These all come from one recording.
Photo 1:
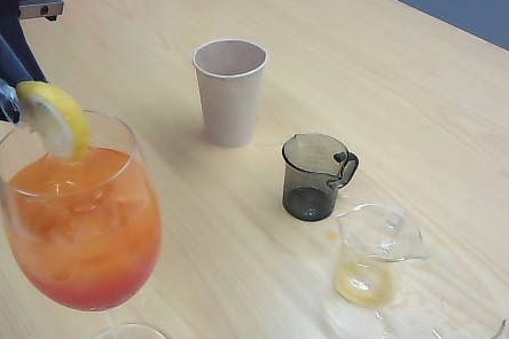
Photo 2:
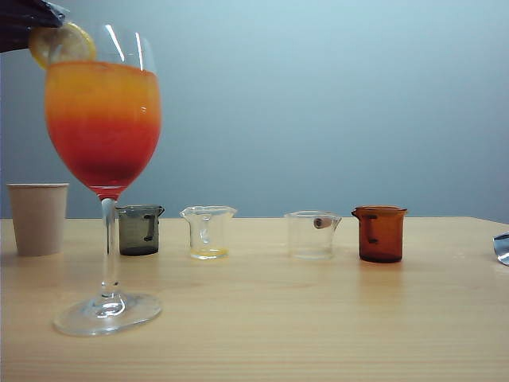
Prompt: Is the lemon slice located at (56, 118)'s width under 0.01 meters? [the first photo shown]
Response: no

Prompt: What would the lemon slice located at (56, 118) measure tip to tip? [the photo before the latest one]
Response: 0.042 meters

